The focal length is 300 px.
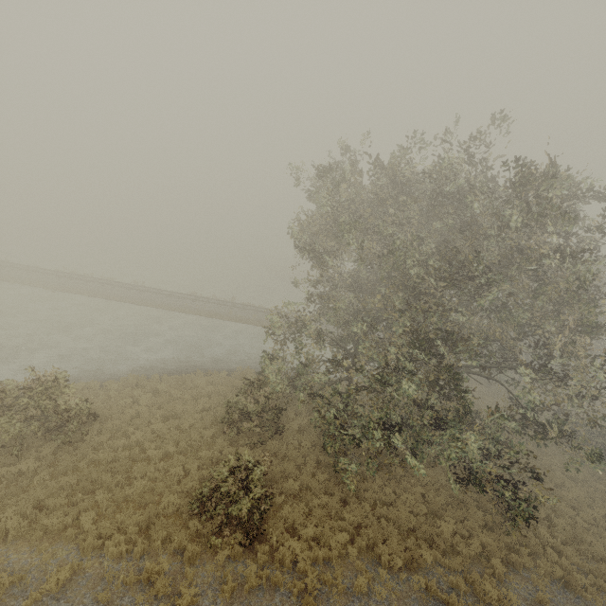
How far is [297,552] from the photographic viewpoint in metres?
10.1

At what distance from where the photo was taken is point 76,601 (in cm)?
806

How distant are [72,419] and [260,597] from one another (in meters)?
9.68

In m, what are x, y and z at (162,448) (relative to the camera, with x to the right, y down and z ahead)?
(-6.37, 6.58, 13.73)

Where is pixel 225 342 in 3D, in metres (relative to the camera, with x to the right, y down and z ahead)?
(-6.98, 3.55, 27.39)

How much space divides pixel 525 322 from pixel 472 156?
673cm

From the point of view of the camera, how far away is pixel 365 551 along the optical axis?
11188 millimetres

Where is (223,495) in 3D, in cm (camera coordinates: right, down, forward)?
(-271, 661, 1040)

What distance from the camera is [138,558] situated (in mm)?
9227

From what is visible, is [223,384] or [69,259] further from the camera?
[69,259]

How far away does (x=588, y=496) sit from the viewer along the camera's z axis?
16828 millimetres

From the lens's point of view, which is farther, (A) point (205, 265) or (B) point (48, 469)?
(A) point (205, 265)

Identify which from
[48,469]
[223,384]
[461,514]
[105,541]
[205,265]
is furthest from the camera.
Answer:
[205,265]

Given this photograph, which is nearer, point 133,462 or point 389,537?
point 389,537

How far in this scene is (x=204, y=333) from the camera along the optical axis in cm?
2833

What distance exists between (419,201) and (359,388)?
7.60 meters

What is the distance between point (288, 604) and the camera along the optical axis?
8992 millimetres

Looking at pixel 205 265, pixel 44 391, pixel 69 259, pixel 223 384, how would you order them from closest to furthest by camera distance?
pixel 44 391 < pixel 223 384 < pixel 69 259 < pixel 205 265

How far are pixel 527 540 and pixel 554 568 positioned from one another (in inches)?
53.8

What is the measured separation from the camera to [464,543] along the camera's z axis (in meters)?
12.1

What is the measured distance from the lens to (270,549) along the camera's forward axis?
34.4ft

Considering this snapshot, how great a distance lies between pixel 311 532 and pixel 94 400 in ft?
41.0
